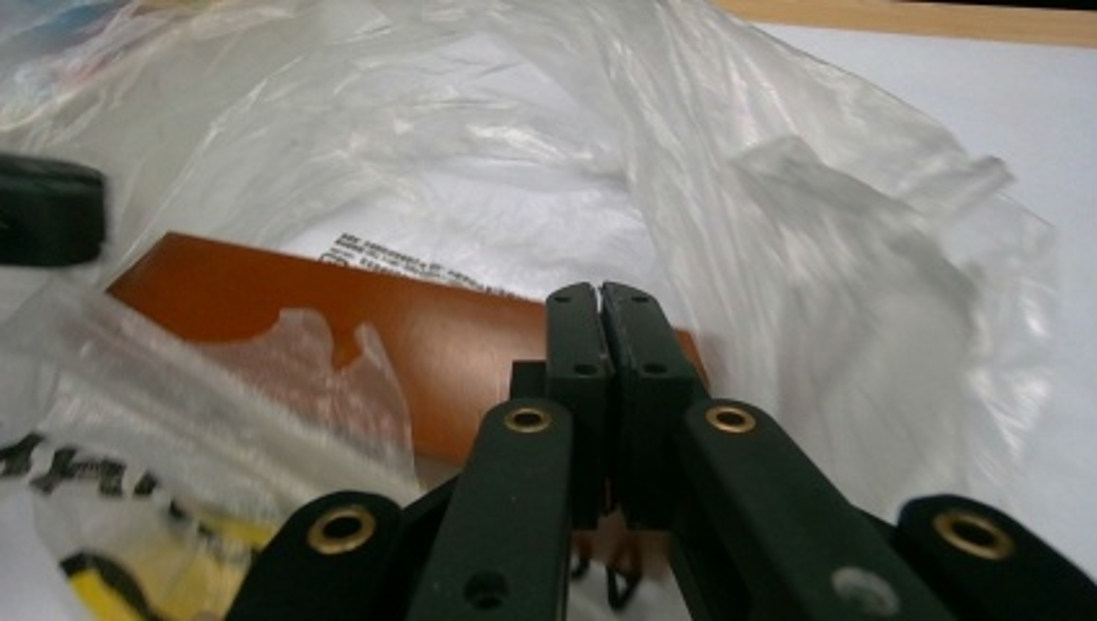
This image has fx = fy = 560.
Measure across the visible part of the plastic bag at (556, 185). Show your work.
Actual size: about 34.4 cm
Edge pixels: (139, 57), (1046, 337)
Size in pixels = sqrt((1046 - 139)^2 + (337 - 57)^2) = 949 px
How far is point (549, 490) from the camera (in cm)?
6.0
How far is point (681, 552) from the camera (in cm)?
7.5
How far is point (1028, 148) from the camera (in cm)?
24.8
